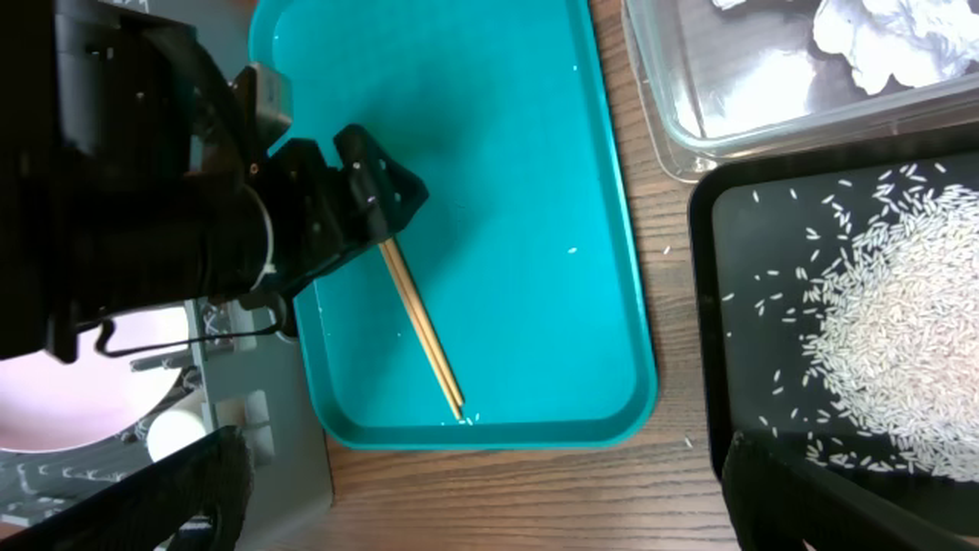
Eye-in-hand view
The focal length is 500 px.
How far apart sideways are the gripper tips and the teal tray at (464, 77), and in what direction?
Left: 0.7 inches.
In its own camera frame, must the tool tip rise or drop to point straight at the teal tray?
Up.
From the fingertips, how far forward (along the gripper axis) is the teal tray?
12.5 inches.
